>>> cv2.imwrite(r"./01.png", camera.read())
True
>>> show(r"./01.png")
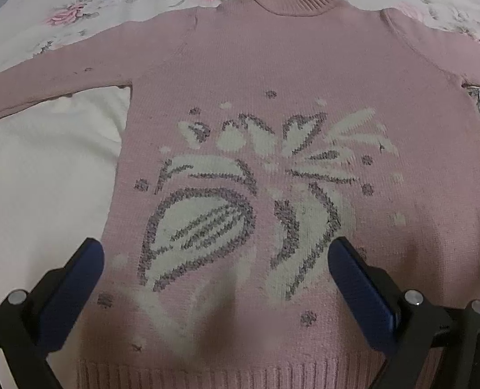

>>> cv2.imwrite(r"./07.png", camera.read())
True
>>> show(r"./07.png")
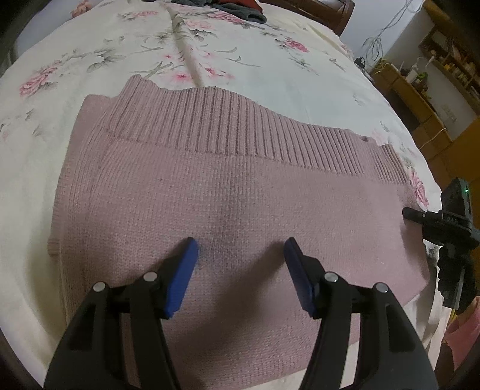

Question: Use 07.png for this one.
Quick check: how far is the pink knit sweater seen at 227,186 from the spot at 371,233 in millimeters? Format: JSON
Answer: {"value_mm": 153}

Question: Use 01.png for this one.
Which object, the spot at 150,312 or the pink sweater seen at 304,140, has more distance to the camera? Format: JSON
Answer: {"value": "pink sweater seen at 304,140"}

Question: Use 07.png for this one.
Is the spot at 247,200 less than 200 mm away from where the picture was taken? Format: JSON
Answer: {"value": true}

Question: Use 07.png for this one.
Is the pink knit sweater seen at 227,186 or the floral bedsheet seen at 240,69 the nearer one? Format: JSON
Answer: {"value": "pink knit sweater"}

